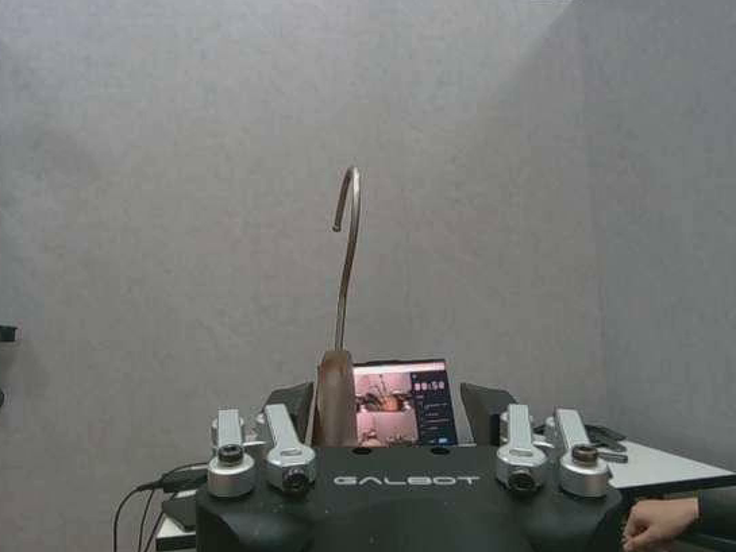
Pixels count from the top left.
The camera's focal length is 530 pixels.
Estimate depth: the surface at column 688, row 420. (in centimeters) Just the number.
133.3
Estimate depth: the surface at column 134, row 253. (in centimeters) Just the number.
141.6
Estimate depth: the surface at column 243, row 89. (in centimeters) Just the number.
152.3
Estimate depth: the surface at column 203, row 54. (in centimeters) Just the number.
151.1
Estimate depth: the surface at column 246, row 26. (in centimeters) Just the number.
154.5
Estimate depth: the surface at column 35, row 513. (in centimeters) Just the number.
129.9
